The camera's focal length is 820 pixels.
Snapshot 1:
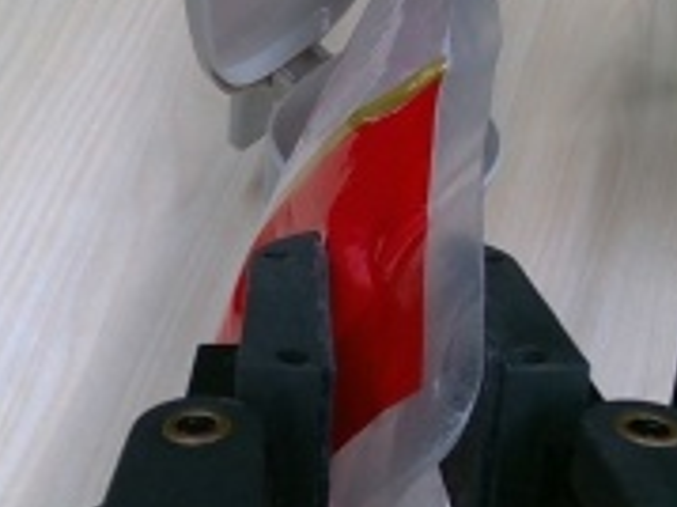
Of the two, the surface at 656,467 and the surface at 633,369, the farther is the surface at 633,369.
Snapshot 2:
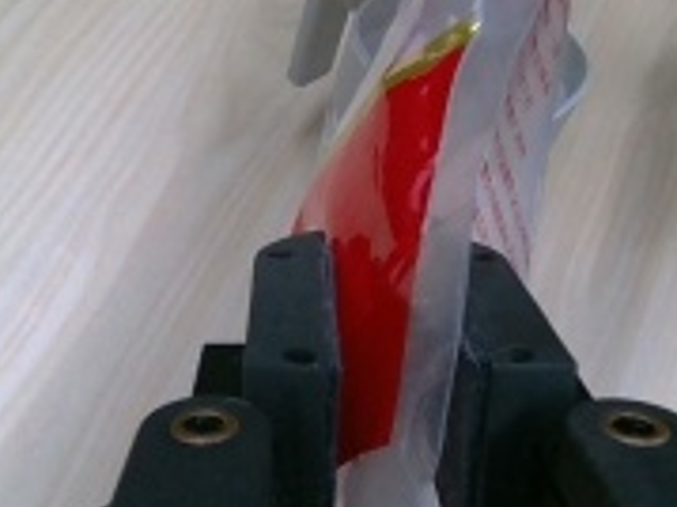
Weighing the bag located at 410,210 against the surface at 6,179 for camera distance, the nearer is the bag located at 410,210.
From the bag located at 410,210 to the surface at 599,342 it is 281 mm.
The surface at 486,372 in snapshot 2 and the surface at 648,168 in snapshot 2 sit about 354 mm from each other.
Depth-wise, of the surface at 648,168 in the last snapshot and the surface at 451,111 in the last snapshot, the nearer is the surface at 451,111 in the last snapshot.
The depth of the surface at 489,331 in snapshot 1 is 91 mm.
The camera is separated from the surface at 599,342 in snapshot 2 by 353 mm.
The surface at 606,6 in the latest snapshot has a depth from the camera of 462 mm.
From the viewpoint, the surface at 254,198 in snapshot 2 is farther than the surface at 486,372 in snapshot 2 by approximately 278 mm.
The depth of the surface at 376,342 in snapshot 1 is 98 mm.
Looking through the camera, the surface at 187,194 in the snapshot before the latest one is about 391 mm away.
